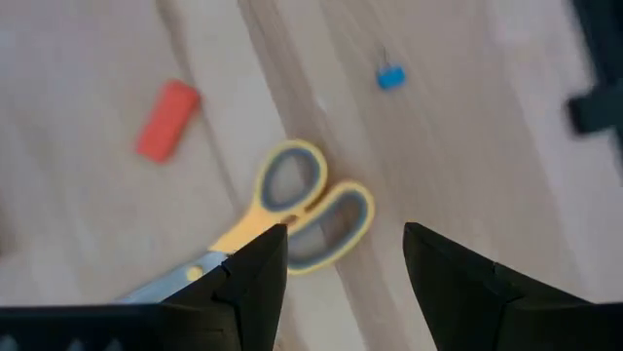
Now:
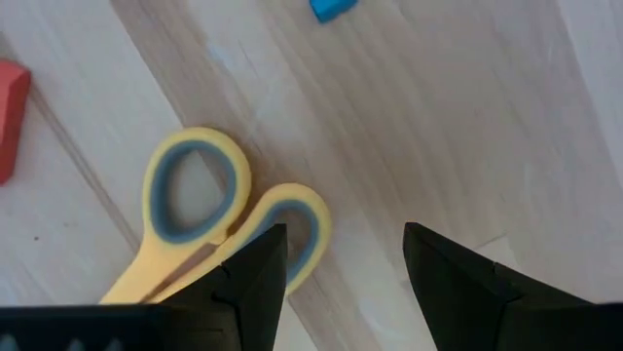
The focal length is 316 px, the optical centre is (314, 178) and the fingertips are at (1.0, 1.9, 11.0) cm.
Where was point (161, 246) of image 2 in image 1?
[262, 212]
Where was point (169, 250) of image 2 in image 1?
[267, 215]
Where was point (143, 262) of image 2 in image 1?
[249, 221]
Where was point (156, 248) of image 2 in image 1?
[259, 213]
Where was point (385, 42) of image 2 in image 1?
[420, 106]
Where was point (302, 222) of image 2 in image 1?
[355, 208]
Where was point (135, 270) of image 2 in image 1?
[244, 226]
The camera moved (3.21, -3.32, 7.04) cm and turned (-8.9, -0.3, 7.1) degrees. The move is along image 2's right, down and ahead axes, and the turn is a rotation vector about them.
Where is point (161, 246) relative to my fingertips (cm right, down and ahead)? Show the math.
Match in image 1: (262, 212)
Lens distortion: small
With the camera's turn undone = (262, 212) rotated by (8.9, 0.3, -7.1) degrees = (266, 169)
Disparity in x = 266 − 161 = 105 px
Pixels from centre = 266 − 314 = -48 px
Depth = (focal length × move right − pixels from centre × move ahead) / disparity = (316 × 3.21 − (-48) × 7.04) / 105 = (1014.36 − (-337.92)) / 105 = 1352.28 / 105 = 12.9 cm
Right of the camera = (x − centre x) × depth / focal length = (161 − 314) × 12.9 / 316 = -6.2 cm
Down from the camera = (y − centre y) × depth / focal length = (246 − 178) × 12.9 / 316 = 2.8 cm
From the fingertips = (right, down, depth) − fingertips = (-6.2, 2.8, 12.9) − (1.0, 1.9, 11.0) = (-7.2, 0.9, 1.9) cm
Between the fingers? no
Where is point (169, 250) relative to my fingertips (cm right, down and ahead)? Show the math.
Match in image 1: (267, 215)
Lens distortion: small
With the camera's turn undone = (267, 215) rotated by (8.9, 0.3, -7.1) degrees = (271, 171)
Disparity in x = 271 − 169 = 102 px
Pixels from centre = 271 − 314 = -43 px
Depth = (focal length × move right − pixels from centre × move ahead) / disparity = (316 × 3.21 − (-43) × 7.04) / 102 = (1014.36 − (-302.72)) / 102 = 1317.08 / 102 = 12.9 cm
Right of the camera = (x − centre x) × depth / focal length = (169 − 314) × 12.9 / 316 = -5.9 cm
Down from the camera = (y − centre y) × depth / focal length = (250 − 178) × 12.9 / 316 = 2.9 cm
From the fingertips = (right, down, depth) − fingertips = (-5.9, 2.9, 12.9) − (1.0, 1.9, 11.0) = (-6.9, 1.0, 1.9) cm
Between the fingers? no
